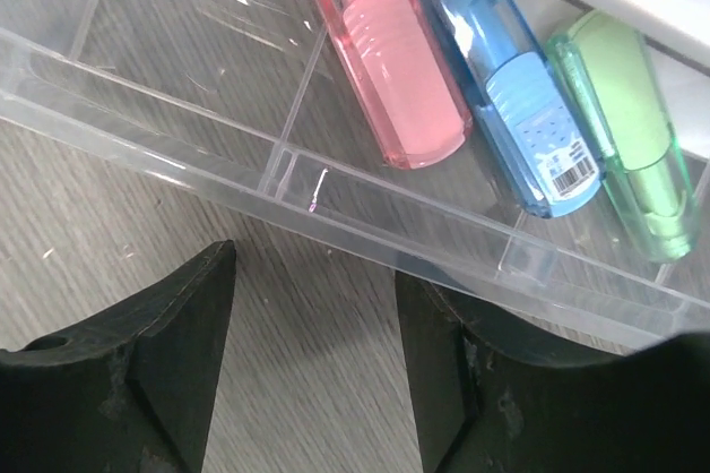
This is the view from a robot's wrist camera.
(1) If a person looks straight into the lens, is the pink marker near [409, 99] on their right side relative to the green marker near [596, 51]?
A: yes B: no
Solution: A
(2) Which direction, left or right, would the blue marker near [543, 149] need to go to end up on the other side of the pink marker near [409, 99] as seen by the camera?
A: left B: right
Solution: A
(3) A scan reads the image's pixels row by row starting from the top. Which does it reach first, the blue marker near [543, 149] or the green marker near [596, 51]?
A: the blue marker B: the green marker
Solution: B
(4) Moving the green marker near [596, 51] away from the photo's centre by pulling: which side is the puller on, left or right?
A: left B: right
Solution: B
